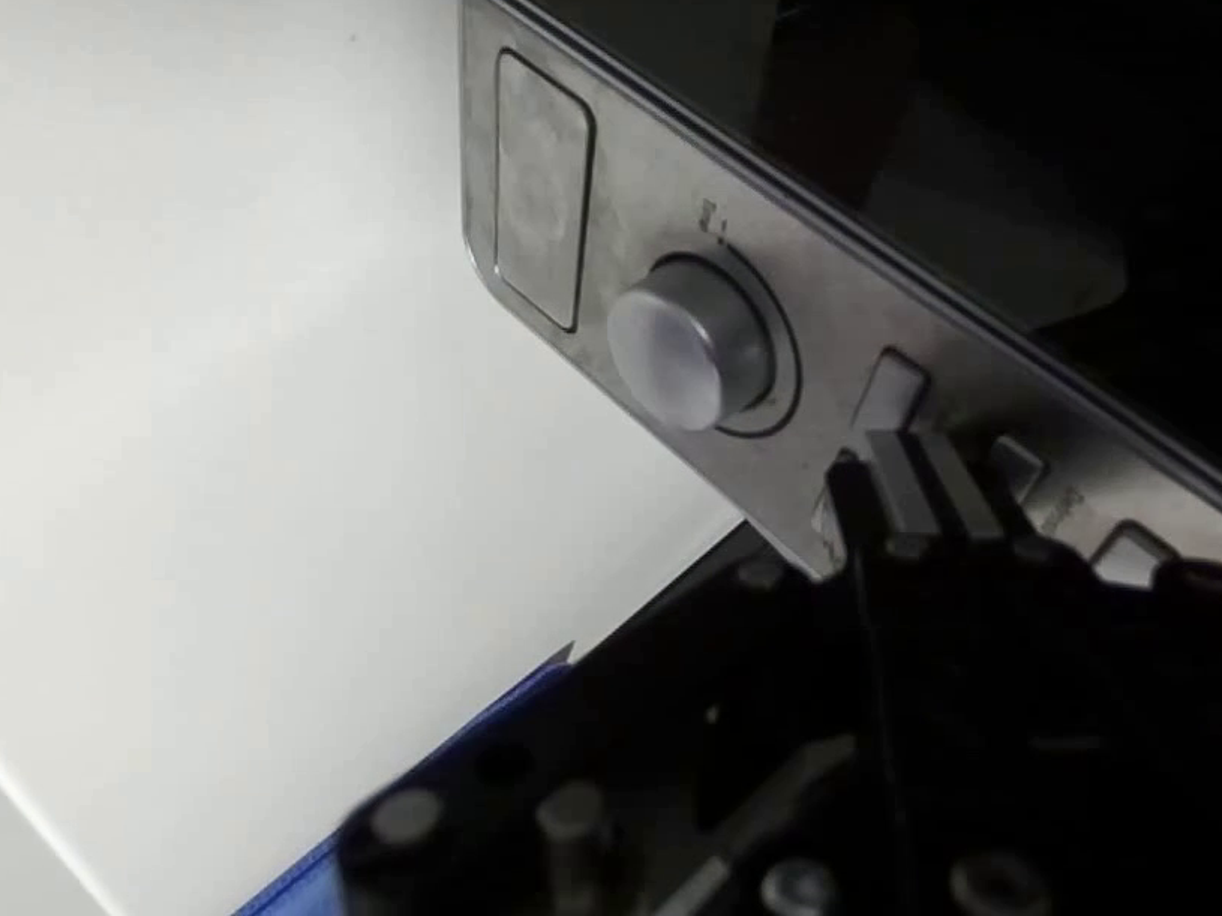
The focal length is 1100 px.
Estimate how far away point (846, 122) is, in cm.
16.2
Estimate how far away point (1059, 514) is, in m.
0.17
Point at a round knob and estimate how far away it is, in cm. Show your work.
Location: (690, 344)
Edge pixels: (649, 274), (728, 416)
Apparent size = sqrt((728 - 649)**2 + (416 - 274)**2) = 162 px
Physical size ~ 3.0 cm
Distance = focal length * physical size / apparent size = 1100 * 3.0 / 162 = 20.4 cm
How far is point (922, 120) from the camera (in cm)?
15.3
